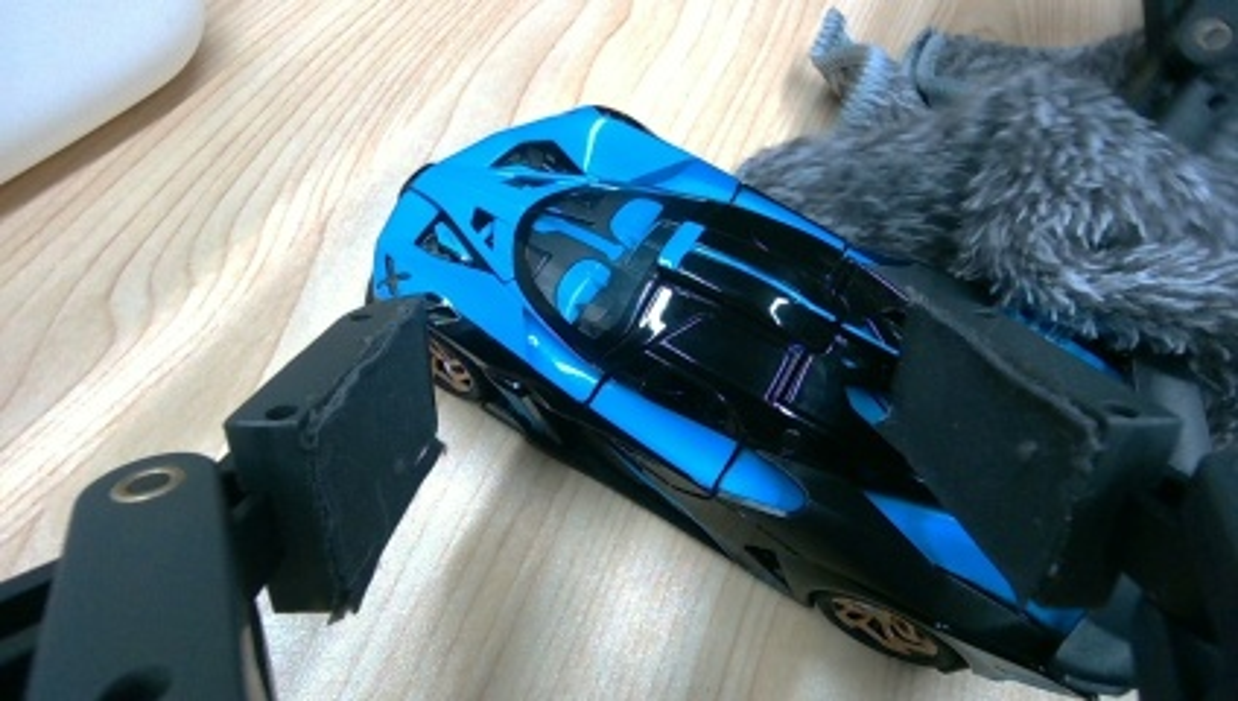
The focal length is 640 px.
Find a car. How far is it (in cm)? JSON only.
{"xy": [667, 328], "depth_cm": 10.2}
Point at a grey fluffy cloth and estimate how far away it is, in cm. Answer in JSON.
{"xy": [991, 170], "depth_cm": 10.6}
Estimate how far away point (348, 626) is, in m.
0.106
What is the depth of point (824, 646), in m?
0.111
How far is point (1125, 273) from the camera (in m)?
0.095
